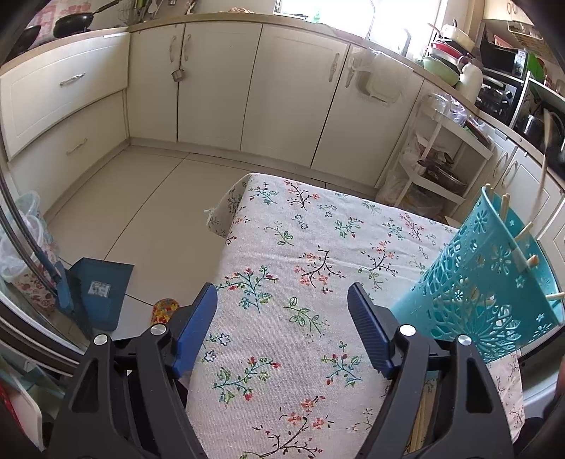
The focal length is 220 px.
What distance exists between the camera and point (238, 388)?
0.423 feet

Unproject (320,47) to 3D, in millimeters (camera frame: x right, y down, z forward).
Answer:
(162, -758, 656)

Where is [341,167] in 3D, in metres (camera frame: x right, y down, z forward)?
(0.310, -0.317, 1.058)

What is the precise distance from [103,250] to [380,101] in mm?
1293

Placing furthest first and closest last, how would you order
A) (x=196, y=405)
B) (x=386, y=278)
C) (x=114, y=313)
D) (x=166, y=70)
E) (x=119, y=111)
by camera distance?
(x=119, y=111) → (x=166, y=70) → (x=114, y=313) → (x=386, y=278) → (x=196, y=405)

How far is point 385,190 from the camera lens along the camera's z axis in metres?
0.94

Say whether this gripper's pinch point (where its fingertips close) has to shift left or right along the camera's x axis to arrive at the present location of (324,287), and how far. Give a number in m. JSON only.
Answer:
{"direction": "right", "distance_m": 0.044}

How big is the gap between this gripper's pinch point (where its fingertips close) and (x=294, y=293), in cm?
7.4

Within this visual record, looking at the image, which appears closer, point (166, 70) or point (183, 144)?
point (166, 70)

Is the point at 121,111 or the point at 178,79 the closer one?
the point at 178,79

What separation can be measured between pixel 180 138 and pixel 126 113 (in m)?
0.41

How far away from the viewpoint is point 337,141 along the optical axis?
0.96 metres

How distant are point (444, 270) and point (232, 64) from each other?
1.04 m

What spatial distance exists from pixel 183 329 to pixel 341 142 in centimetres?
105.0

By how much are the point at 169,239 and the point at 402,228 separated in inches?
28.48

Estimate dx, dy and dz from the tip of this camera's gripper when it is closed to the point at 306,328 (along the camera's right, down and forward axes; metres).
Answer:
(0.023, 0.052, 0.046)

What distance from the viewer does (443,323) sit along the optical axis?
4.30 inches

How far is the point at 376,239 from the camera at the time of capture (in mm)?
279

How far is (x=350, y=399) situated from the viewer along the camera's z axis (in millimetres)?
136

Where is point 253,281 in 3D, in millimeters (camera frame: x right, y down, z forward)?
(-26, 48, 196)

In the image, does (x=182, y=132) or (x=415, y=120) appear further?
(x=182, y=132)

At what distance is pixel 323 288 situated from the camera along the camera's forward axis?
0.686 ft

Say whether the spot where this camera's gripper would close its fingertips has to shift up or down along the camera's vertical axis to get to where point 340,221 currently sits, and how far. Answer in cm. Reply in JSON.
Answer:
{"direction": "up", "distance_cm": 4.5}

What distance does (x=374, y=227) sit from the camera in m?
0.29

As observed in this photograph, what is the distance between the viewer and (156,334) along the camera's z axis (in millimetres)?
66

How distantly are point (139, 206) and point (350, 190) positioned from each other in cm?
105.2

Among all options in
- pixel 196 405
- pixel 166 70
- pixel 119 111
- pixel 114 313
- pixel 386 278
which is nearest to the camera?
pixel 196 405
